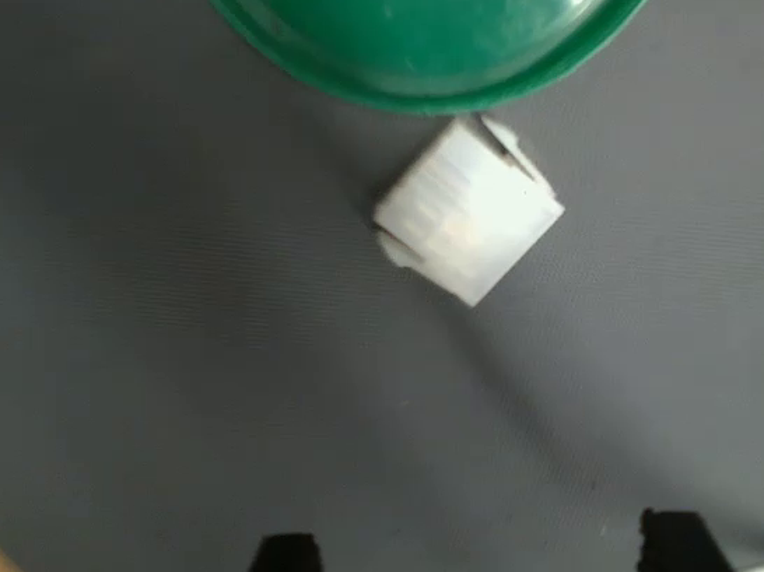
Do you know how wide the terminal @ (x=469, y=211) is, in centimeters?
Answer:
2.9 cm
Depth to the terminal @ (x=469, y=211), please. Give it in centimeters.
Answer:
15.1 cm
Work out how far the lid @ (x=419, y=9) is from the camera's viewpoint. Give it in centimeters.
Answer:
14.4 cm
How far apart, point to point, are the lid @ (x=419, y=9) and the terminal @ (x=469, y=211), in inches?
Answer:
1.4 in
